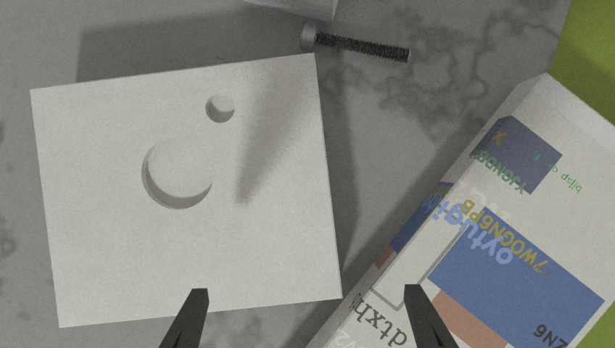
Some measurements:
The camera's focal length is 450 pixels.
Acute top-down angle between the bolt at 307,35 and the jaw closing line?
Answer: about 13 degrees
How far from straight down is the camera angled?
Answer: about 2 degrees
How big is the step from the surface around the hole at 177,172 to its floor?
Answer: about 0.4 centimeters
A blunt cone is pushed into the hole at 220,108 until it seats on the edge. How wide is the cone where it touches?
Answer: about 1.0 centimeters
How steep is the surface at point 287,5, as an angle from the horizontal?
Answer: about 90 degrees
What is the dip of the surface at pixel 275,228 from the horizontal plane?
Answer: about 0 degrees
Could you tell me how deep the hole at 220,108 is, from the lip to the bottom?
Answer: about 0.4 centimeters
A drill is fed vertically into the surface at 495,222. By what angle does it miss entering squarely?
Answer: about 0 degrees
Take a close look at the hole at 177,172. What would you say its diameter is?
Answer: about 2.5 centimeters
